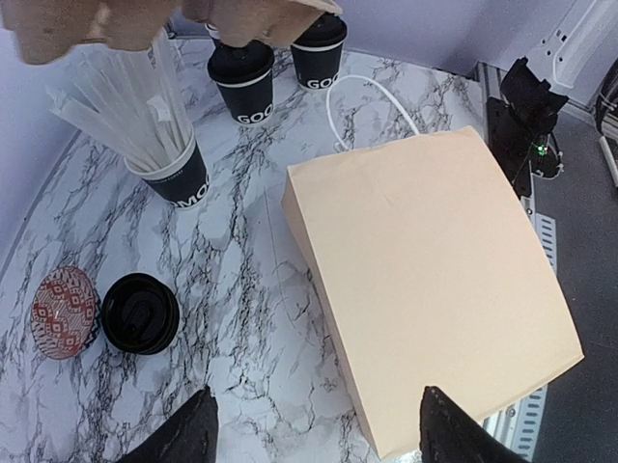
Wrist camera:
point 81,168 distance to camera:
0.45 meters
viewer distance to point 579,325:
0.33 meters
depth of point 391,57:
0.59 meters
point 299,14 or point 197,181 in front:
Point 299,14
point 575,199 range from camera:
0.41 meters
